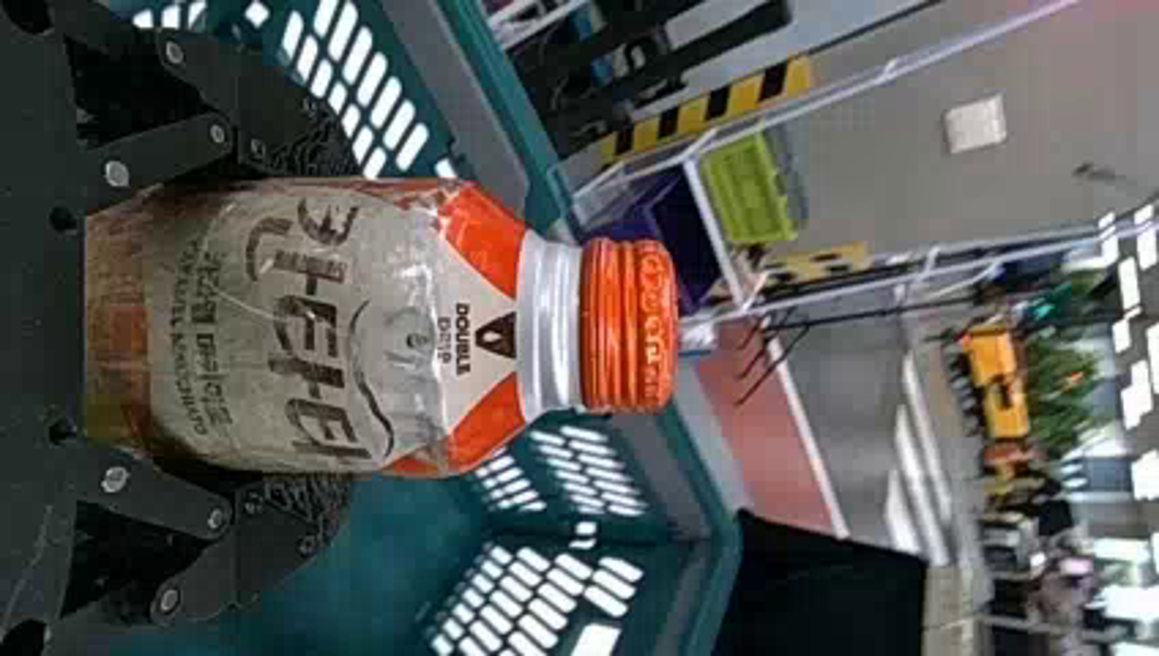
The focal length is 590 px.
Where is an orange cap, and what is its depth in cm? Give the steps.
Location: (630, 353)
Opposite edges: (628, 244), (628, 411)
Span in the image = 411 - 244 = 167 px
True span ≈ 3.7 cm
Depth = focal length × true span / span in the image = 590 × 3.7 / 167 = 13.1 cm
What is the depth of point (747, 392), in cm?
299.6
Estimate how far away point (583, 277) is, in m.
0.129
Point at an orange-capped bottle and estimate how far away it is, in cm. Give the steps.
Location: (343, 326)
Opposite edges: (382, 184), (382, 468)
Span in the image = 468 - 184 = 284 px
True span ≈ 6.1 cm
Depth = focal length × true span / span in the image = 590 × 6.1 / 284 = 12.7 cm
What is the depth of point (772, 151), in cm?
172.2
